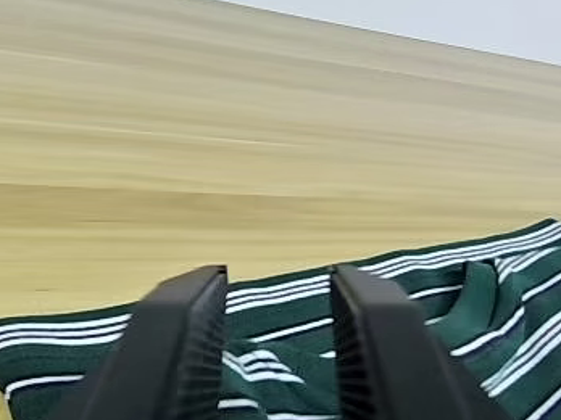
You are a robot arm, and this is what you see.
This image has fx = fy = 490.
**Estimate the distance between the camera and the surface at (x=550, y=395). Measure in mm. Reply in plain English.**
185 mm.

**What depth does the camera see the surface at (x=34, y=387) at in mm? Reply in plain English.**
The depth is 136 mm.

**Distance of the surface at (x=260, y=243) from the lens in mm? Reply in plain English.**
I'd say 227 mm.

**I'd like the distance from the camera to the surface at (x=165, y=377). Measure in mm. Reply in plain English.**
Depth: 62 mm.

